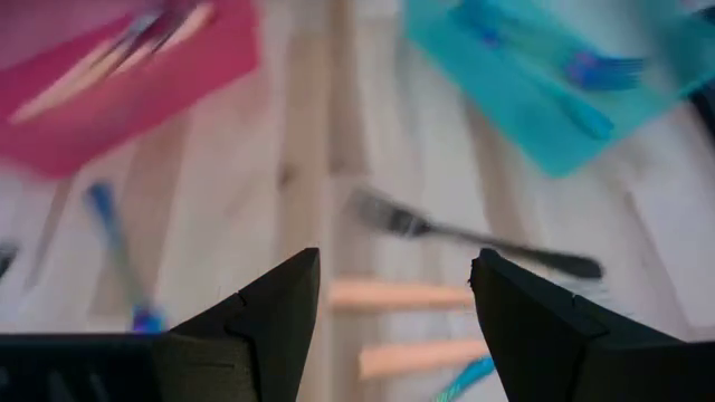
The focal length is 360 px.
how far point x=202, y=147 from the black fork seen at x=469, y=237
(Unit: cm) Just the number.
24.7
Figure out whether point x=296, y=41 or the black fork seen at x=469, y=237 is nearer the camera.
black fork seen at x=469, y=237
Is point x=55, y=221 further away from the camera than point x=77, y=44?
no
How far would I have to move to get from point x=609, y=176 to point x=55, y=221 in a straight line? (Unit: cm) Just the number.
47.3
